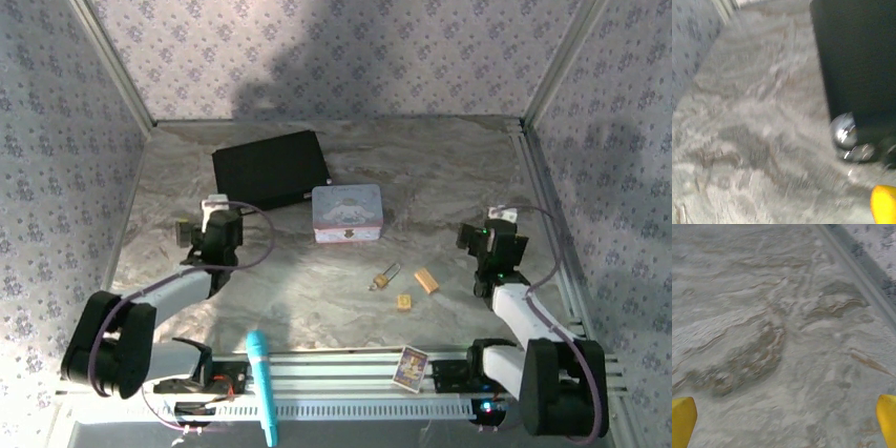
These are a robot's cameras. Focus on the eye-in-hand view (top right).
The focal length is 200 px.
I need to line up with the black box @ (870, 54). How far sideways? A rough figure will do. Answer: Approximately 3 in right.
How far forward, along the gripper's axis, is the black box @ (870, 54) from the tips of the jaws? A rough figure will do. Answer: The black box @ (870, 54): 4 in.
